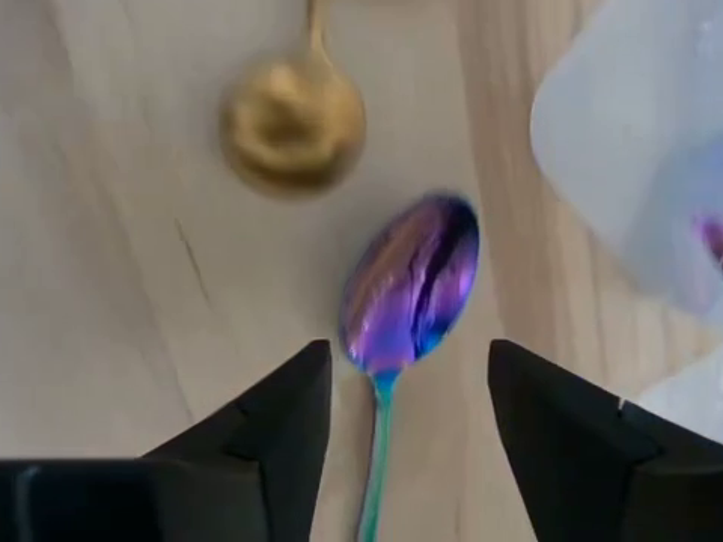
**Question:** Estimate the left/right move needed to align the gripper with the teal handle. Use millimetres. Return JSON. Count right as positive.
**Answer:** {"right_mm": -8}

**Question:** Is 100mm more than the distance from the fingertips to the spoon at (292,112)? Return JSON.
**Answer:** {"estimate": true}

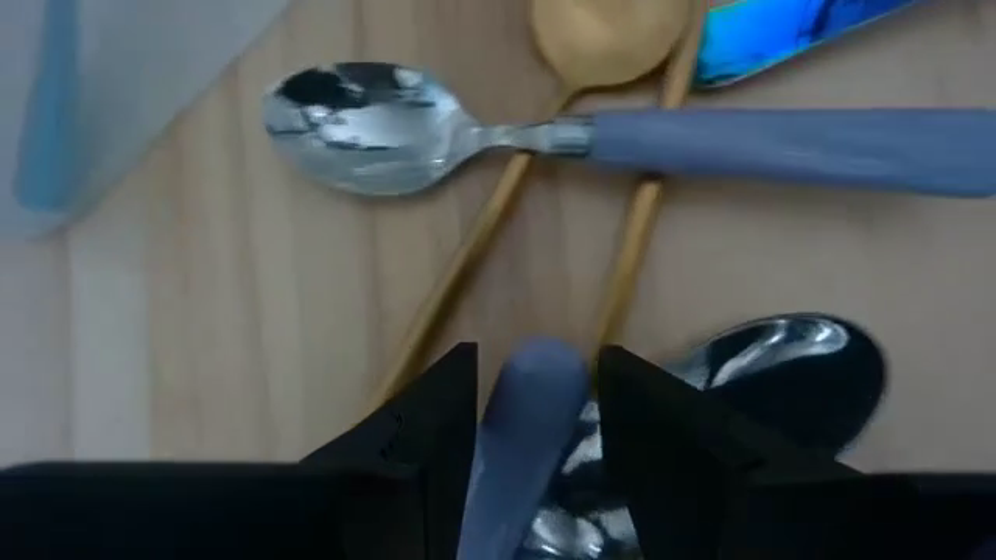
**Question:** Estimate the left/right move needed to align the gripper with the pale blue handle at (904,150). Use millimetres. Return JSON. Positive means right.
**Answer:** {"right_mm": 73}

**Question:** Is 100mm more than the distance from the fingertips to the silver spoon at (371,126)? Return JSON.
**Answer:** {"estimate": true}

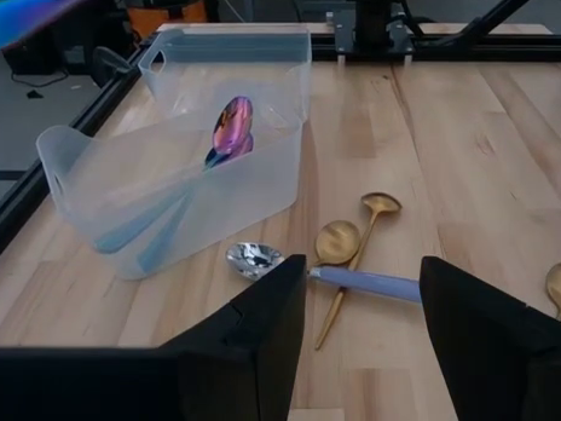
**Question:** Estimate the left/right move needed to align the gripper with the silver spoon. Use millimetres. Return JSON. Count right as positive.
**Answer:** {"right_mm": -77}

